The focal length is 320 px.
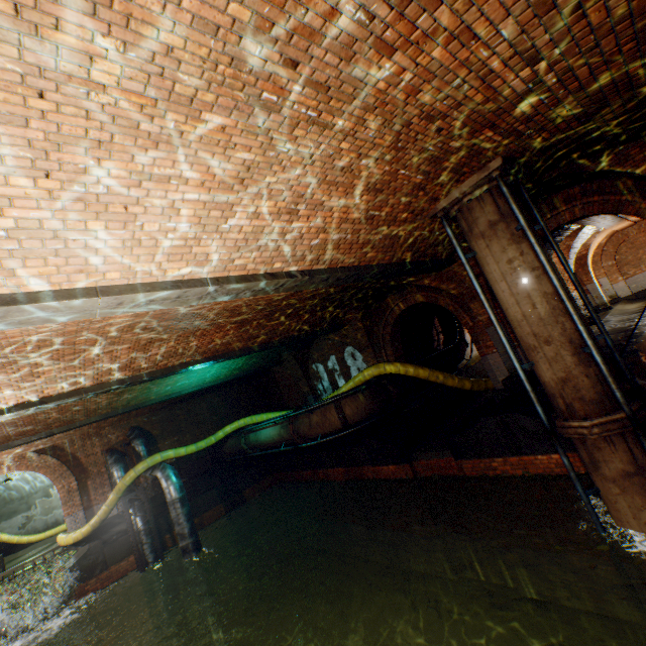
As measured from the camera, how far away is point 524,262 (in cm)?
529

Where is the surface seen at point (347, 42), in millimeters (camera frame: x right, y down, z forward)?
(180, -2036, 2348)

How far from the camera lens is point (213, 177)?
3.11m

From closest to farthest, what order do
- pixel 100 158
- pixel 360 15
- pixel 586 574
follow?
pixel 360 15 → pixel 100 158 → pixel 586 574

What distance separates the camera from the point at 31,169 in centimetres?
233

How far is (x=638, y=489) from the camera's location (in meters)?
4.71

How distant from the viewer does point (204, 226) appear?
11.8ft

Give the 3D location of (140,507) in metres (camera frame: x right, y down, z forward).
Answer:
(-7.05, 7.13, 12.50)

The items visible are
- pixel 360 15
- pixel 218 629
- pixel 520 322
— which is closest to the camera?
pixel 360 15

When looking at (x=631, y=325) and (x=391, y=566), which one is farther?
(x=631, y=325)

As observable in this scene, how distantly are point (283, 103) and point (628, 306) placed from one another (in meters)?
25.1

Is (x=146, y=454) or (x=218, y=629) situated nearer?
(x=218, y=629)

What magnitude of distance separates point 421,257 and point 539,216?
256 centimetres

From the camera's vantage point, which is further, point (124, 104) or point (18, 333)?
point (18, 333)

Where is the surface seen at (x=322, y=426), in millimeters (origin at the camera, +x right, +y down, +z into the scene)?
(-16, 3318, 10359)

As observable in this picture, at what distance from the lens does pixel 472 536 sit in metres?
9.21

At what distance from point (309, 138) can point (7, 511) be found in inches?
1085

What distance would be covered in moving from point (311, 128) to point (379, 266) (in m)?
4.05

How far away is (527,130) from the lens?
177 inches

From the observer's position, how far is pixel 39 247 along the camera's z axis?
2867 mm

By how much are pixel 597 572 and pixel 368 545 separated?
24.5 ft

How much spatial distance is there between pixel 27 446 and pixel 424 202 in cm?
1693

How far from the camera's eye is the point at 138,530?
12047 millimetres
